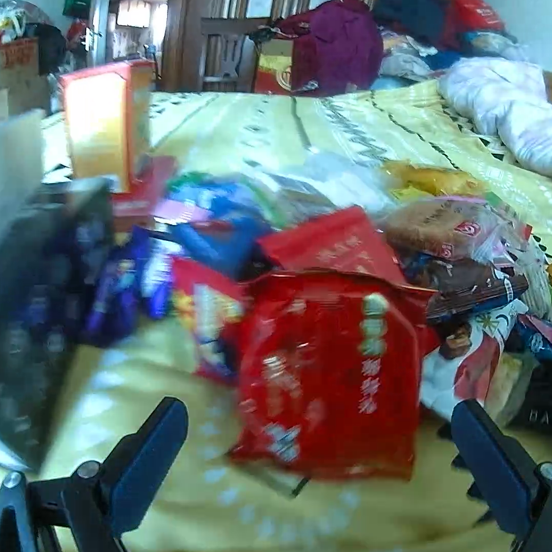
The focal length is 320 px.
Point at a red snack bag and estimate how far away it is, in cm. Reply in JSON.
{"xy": [330, 371], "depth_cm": 11.2}
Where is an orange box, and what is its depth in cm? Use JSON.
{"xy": [105, 125], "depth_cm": 20.0}
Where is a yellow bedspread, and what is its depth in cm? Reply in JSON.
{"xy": [269, 545], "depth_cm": 10.2}
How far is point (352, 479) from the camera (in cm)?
12.5
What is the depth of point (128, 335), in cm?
16.3
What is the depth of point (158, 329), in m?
0.175
